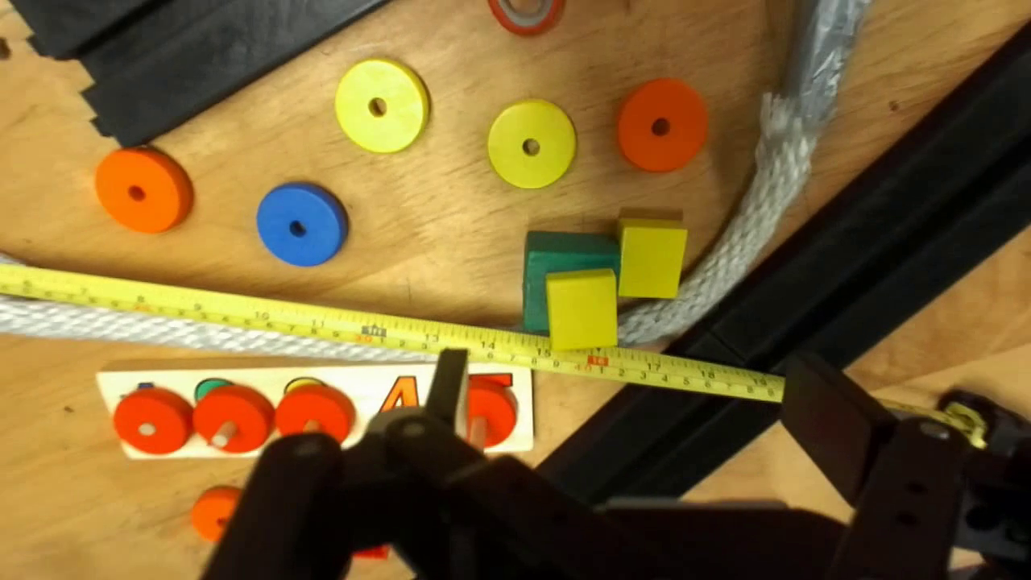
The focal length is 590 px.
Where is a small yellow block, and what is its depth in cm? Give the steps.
Location: (582, 310)
Opposite edges: (579, 271), (585, 348)
Size in the image = sqrt((585 - 579)^2 + (348 - 271)^2) = 77 px
Physical size ≈ 3.3 cm
Depth = focal length * physical size / size in the image = 590 * 3.3 / 77 = 25.3 cm
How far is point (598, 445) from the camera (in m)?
0.305
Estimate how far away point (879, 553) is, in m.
0.076
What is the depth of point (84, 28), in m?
0.223
